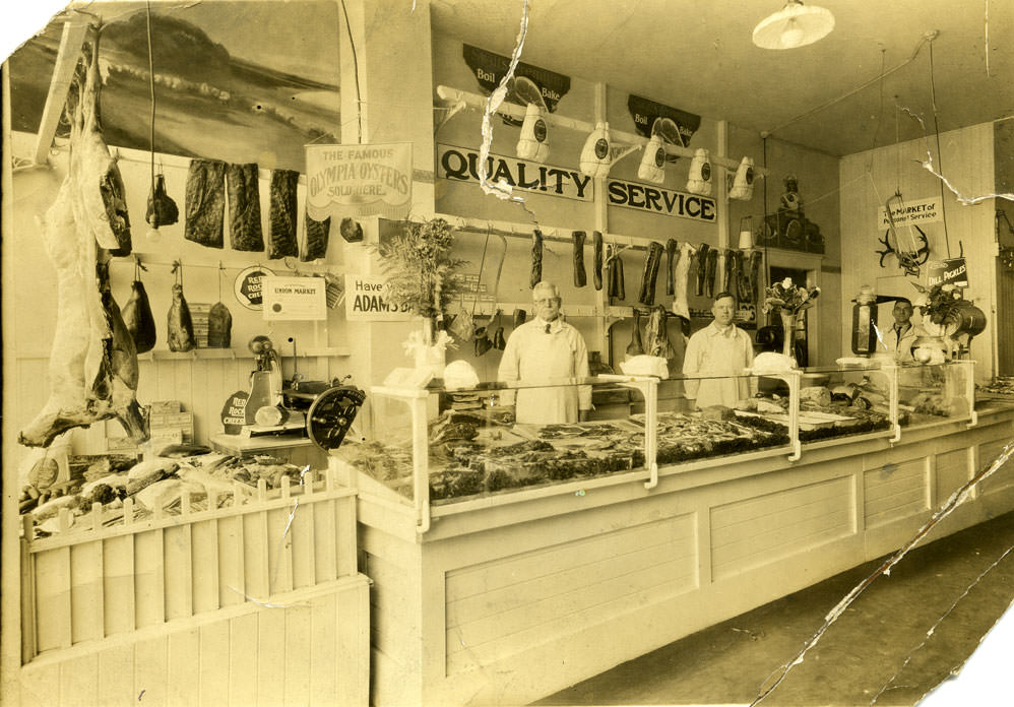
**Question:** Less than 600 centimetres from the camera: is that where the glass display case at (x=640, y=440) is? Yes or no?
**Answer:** Yes

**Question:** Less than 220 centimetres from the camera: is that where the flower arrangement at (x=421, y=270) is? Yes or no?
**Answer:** No

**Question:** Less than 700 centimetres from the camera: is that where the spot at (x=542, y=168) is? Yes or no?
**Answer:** Yes

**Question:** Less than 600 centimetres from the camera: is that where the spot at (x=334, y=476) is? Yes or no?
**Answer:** Yes

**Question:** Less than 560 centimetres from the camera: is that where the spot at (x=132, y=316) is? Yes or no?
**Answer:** Yes

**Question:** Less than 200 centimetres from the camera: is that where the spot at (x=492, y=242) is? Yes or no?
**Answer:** No

